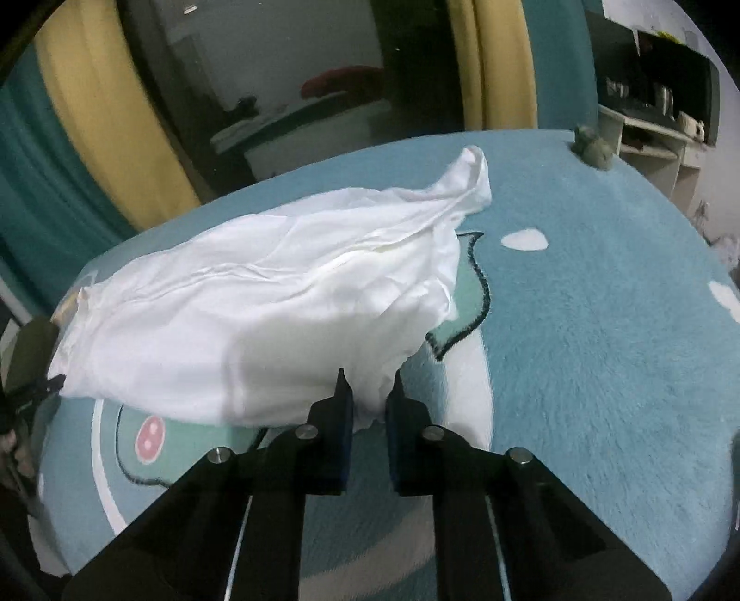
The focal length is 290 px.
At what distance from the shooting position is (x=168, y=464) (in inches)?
4.96

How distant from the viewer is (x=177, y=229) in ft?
1.210

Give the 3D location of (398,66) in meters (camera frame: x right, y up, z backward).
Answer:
(0.093, 0.746, -0.640)

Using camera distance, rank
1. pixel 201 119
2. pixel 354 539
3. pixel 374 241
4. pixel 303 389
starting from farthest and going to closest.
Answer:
pixel 201 119
pixel 374 241
pixel 303 389
pixel 354 539

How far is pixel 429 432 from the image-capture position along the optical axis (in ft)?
0.252

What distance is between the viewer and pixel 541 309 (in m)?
0.135

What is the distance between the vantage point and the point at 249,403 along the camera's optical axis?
0.134 meters

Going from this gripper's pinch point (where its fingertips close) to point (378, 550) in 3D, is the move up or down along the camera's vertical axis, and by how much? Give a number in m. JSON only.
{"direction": "down", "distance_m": 0.063}

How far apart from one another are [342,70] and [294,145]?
29.3 cm

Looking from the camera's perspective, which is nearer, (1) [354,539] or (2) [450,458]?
(2) [450,458]

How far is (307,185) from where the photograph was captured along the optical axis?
31.1 cm

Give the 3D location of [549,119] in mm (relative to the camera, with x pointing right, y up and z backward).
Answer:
(455, 472, -487)

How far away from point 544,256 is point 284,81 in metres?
0.840

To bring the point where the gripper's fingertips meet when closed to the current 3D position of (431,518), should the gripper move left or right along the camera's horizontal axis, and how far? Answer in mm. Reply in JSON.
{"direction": "right", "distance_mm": 24}

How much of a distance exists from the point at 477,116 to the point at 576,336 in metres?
0.665

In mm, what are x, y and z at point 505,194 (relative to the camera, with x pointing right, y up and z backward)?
(116, 96, -207)

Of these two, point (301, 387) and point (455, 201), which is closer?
point (301, 387)

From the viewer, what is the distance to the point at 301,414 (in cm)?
13.1

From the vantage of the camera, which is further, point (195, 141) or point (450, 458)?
point (195, 141)

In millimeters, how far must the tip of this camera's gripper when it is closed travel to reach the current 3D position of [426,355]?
30

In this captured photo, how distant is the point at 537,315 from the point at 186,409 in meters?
0.209

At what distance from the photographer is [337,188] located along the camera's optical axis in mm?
283

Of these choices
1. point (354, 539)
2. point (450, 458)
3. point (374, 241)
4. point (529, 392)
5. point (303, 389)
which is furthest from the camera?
point (374, 241)

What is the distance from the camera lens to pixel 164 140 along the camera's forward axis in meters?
0.347

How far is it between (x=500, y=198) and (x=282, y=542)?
24.9 centimetres

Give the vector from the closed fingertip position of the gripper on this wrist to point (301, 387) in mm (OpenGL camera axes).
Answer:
(-34, -3, -5)

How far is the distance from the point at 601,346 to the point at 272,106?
884 mm
